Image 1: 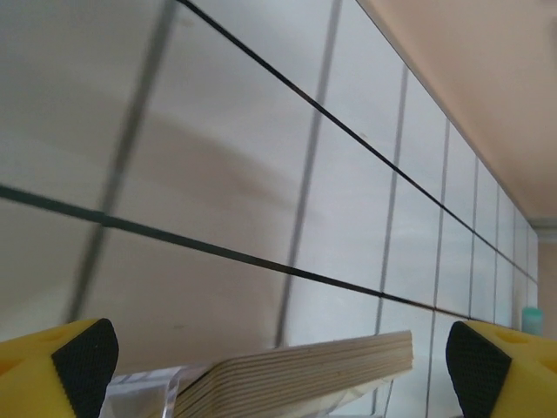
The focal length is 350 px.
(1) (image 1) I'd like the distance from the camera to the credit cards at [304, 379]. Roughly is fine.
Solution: 0.10 meters
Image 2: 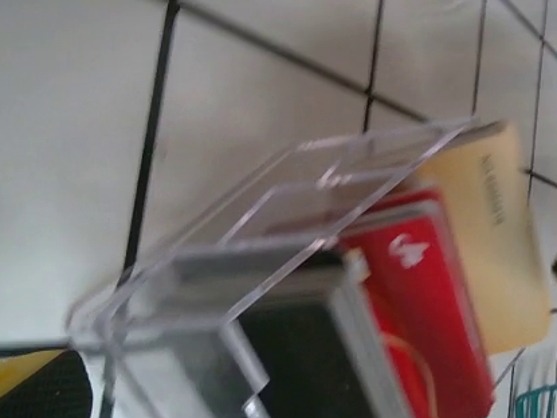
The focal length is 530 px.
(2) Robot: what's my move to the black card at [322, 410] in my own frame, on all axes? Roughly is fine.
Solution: left by 0.00 meters, down by 0.05 meters and forward by 0.03 meters
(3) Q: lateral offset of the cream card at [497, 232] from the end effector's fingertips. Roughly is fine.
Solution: right by 0.05 meters
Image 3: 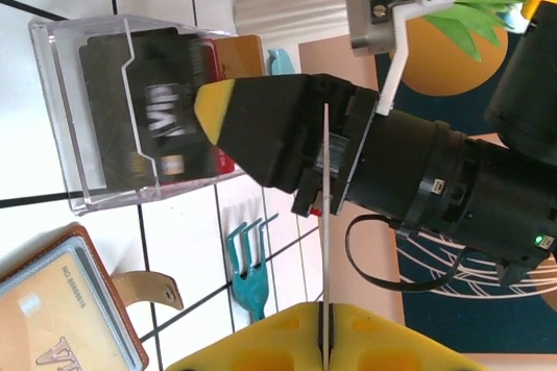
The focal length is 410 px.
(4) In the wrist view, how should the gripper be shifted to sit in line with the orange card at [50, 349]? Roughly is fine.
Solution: left by 0.13 meters and down by 0.09 meters
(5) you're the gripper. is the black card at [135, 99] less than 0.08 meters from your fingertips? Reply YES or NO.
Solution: NO
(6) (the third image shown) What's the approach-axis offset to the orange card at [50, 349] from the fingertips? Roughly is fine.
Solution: 0.07 meters
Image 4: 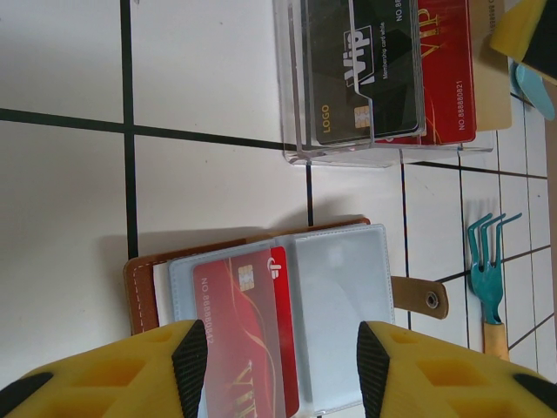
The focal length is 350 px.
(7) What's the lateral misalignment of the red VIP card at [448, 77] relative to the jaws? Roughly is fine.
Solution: right by 0.09 meters
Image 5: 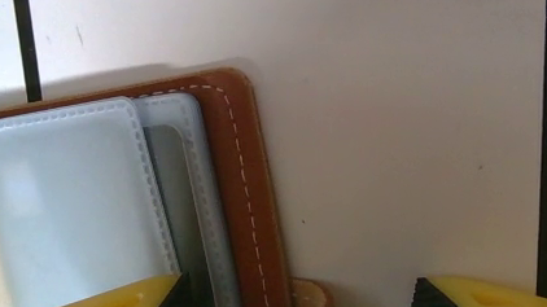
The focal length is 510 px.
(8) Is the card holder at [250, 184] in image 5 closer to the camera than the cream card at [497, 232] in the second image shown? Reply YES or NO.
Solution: YES
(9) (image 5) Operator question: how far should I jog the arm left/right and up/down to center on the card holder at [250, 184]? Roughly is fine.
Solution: left by 0.01 meters and up by 0.02 meters
